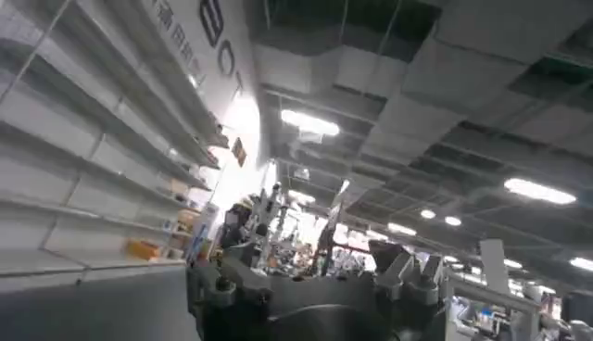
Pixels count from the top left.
Of the two, pixel 342,39 and pixel 459,282, the farther is pixel 342,39.
Looking through the camera, pixel 279,40 is about 15 feet away.
The vector from pixel 382,81 to pixel 399,44 has a length of 2 feet.
The depth of pixel 277,43 is 15 feet.
The distance of pixel 459,282 from pixel 277,43 is about 13 feet.
The Euclidean distance from pixel 342,39 to pixel 279,40 measures 3 feet.
The range from the camera to pixel 302,35 is 15 feet.
